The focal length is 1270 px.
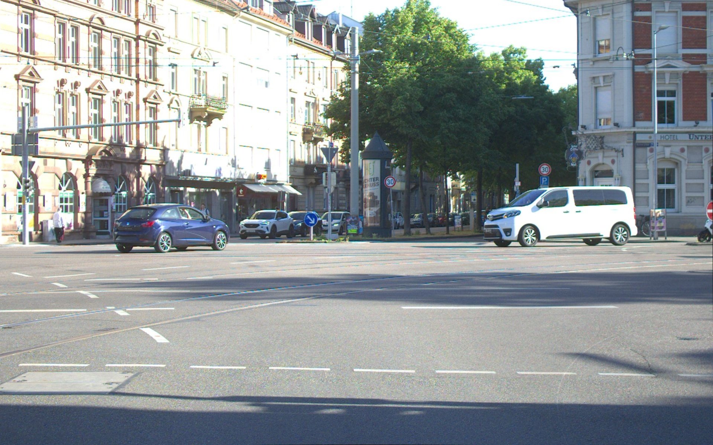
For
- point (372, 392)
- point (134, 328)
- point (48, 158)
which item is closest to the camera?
point (372, 392)

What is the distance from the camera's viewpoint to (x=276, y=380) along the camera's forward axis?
402 inches

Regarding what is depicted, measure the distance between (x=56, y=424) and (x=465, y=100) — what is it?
61.8 m

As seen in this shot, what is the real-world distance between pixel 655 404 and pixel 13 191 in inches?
2084

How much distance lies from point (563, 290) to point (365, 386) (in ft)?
34.3

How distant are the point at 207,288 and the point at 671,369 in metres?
10.1

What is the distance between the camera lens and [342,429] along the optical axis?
27.3 ft

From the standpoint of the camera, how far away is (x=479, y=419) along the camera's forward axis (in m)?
8.77

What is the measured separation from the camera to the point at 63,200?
63.8 m

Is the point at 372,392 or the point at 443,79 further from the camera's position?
the point at 443,79

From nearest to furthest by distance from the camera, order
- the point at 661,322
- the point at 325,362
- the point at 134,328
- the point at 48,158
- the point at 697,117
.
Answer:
the point at 325,362 → the point at 134,328 → the point at 661,322 → the point at 697,117 → the point at 48,158

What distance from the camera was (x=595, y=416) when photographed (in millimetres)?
8871

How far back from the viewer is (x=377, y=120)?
69864 mm

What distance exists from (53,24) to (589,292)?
48.3 meters

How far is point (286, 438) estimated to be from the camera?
7.91 m

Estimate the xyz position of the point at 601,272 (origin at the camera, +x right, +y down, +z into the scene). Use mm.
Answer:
(4744, 1045, 24437)

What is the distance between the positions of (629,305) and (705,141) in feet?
137

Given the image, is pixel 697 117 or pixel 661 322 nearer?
pixel 661 322

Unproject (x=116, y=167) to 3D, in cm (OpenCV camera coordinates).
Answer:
(-1289, -270, 6915)

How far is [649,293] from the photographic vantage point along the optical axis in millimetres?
19729

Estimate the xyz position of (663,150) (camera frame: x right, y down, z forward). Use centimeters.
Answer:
(1395, -302, 5746)

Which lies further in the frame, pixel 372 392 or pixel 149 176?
pixel 149 176

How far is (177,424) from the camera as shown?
27.4ft
